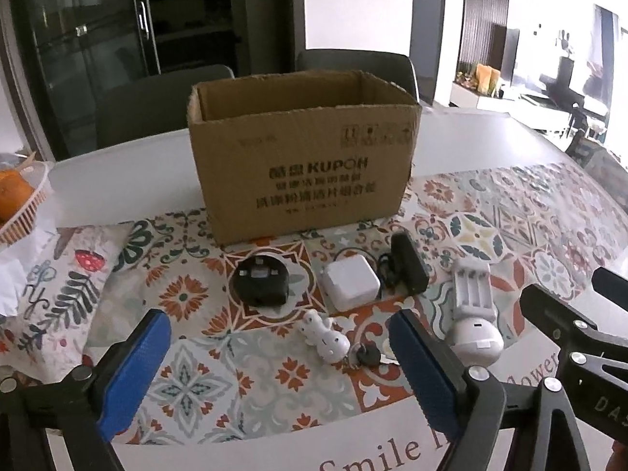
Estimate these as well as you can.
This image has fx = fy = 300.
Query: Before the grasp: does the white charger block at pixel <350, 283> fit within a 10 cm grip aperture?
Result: yes
